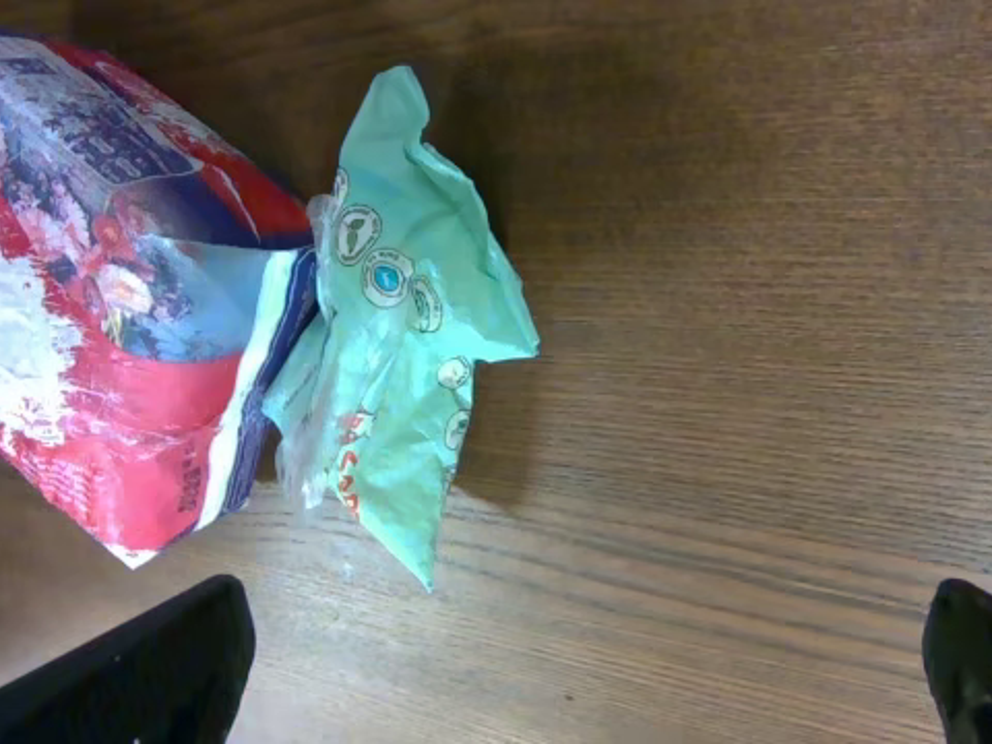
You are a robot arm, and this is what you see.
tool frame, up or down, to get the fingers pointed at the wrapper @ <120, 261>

Up

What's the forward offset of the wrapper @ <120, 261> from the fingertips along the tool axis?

3.5 inches

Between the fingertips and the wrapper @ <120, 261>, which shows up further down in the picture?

The fingertips

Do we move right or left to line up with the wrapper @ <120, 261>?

Left

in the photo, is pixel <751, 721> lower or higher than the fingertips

Lower

